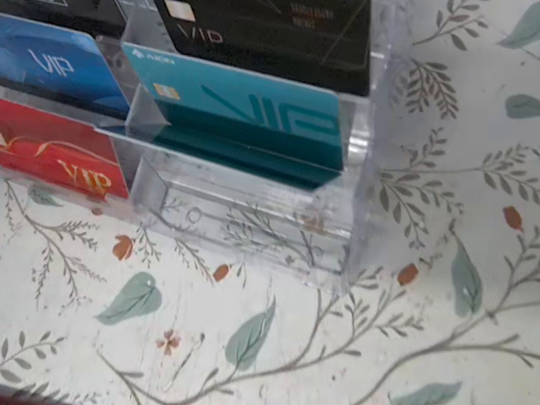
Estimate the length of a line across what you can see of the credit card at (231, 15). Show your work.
True size ≈ 8.4 cm
Edges: (154, 1), (369, 41)
Size in the image = √((369 − 154)² + (41 − 1)²) = 219 px
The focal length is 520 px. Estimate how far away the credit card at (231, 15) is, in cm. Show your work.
Depth = focal length × true size ÷ size in the image = 520 × 8.4 ÷ 219 = 19.9 cm
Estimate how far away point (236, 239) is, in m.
0.245
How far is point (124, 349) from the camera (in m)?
0.242
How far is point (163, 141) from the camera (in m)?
0.229
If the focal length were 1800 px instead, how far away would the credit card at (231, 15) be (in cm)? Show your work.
Depth = focal length × true size ÷ size in the image = 1800 × 8.4 ÷ 219 = 69.0 cm
